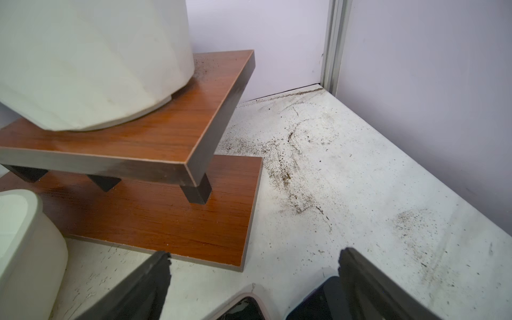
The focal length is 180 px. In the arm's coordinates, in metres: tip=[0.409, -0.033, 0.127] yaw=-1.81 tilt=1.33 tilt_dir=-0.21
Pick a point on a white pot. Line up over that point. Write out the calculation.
White pot: at (83, 55)
Where the gripper would land: (267, 310)
Offset right in the image ≈ -0.062 m
Offset up in the image ≈ 0.045 m
Image right, in the arm's axes = (cos(yaw), sin(yaw)) = (cos(-1.81), sin(-1.81)) = (-0.237, -0.972)
Image up, in the arm's axes = (-sin(yaw), cos(yaw)) = (0.972, -0.237)
Move = offset right × image right + offset up × image up = -0.062 × (-0.237, -0.972) + 0.045 × (0.972, -0.237) = (0.058, 0.050) m
Goal = tip + move = (0.409, -0.033) + (0.058, 0.050) = (0.467, 0.017) m
Distance to move = √(0.058² + 0.050²) = 0.077 m
Lined up already (within 0.02 m)? 0.077 ≥ 0.02, so no
